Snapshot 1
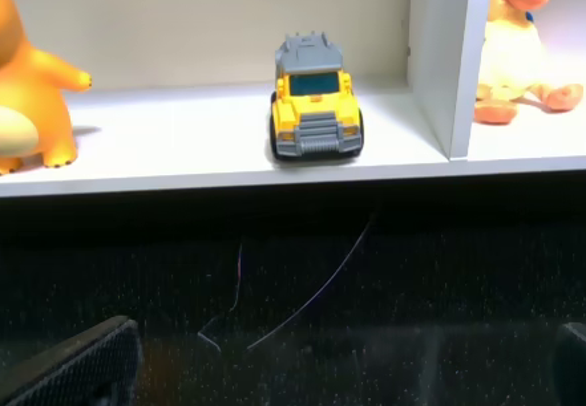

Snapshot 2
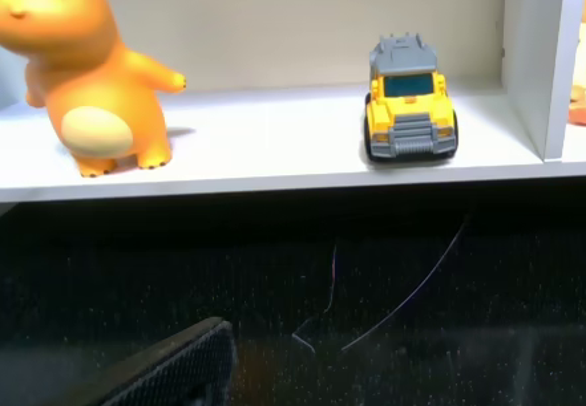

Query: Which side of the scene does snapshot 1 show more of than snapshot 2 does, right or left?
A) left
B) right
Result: B) right
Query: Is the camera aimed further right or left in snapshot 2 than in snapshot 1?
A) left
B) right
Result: A) left
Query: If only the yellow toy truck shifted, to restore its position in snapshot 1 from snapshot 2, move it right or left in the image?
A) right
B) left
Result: B) left
